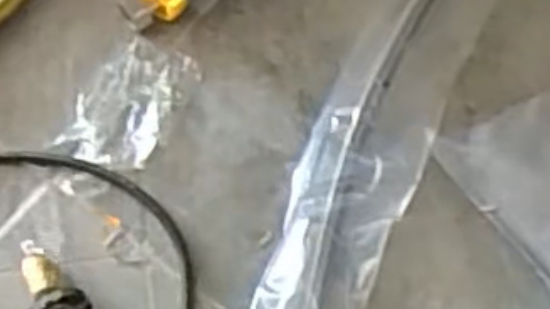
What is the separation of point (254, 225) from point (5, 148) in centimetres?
15.7

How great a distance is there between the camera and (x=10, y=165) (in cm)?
65.8

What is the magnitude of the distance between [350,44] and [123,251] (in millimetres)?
192

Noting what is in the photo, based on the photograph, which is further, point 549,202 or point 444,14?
point 444,14

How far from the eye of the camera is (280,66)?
0.68 meters

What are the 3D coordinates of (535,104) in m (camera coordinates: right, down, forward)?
(0.162, -0.031, 0.663)

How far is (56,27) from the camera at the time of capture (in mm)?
688

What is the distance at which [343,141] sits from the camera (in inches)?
24.93

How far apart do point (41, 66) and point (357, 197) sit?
0.21 meters

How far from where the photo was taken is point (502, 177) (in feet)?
2.05

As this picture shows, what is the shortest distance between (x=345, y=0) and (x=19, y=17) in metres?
0.21

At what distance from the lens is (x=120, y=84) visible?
26.66 inches

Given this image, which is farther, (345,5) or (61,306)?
(345,5)

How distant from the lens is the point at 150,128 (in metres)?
0.67

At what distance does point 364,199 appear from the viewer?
62.7 centimetres

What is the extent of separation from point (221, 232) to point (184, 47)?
124 mm

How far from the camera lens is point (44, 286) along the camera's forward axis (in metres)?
0.60

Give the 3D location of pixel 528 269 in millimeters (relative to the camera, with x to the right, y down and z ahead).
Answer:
(152, 69, 633)

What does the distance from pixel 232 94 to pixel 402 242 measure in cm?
14.2

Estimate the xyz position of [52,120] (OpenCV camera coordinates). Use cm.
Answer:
(-13.5, -2.1, 66.7)

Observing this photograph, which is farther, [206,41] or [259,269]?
[206,41]
